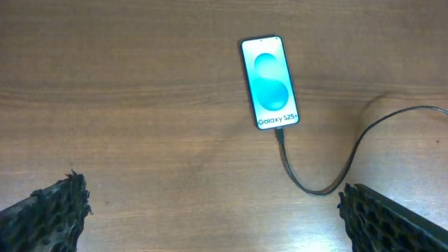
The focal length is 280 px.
[INFO] the phone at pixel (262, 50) offset left or right of the gripper: 7.6 cm to the right
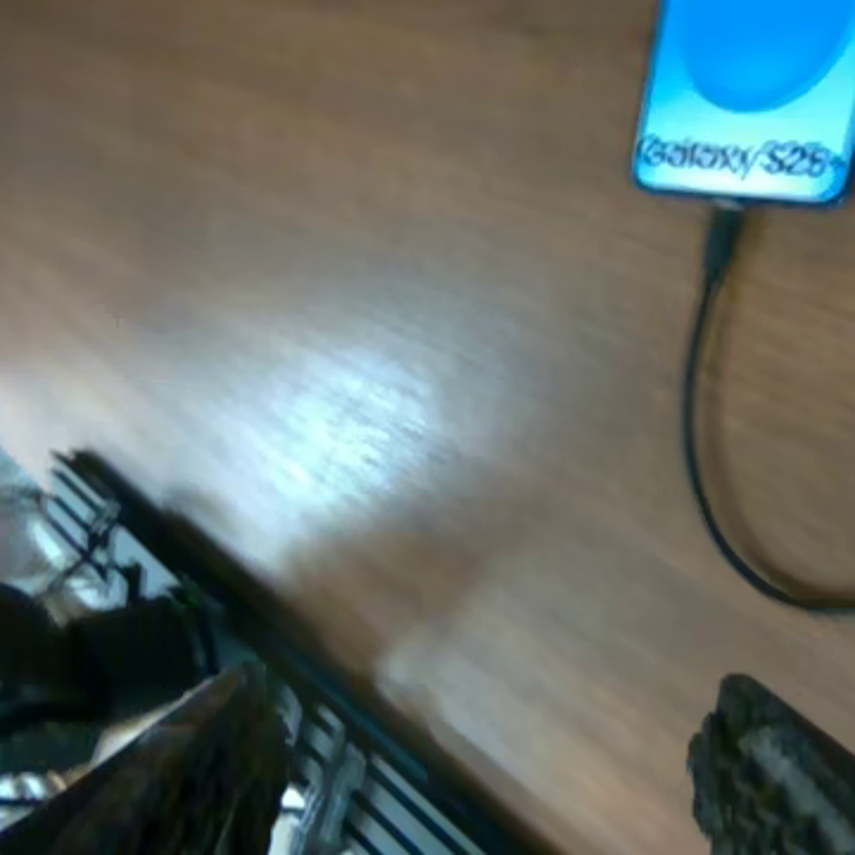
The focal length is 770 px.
[INFO] the phone offset left or right of the gripper: 8.3 cm to the right
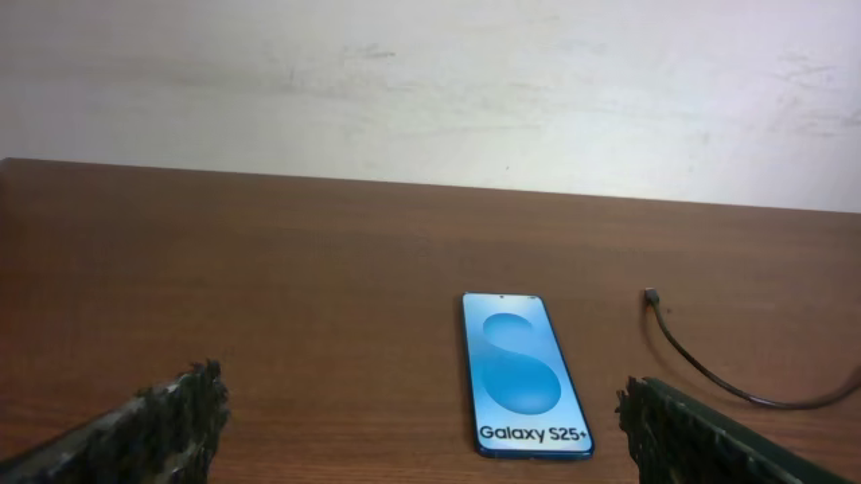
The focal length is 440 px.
[INFO] the phone offset left or right of the gripper: 6.6 cm to the right
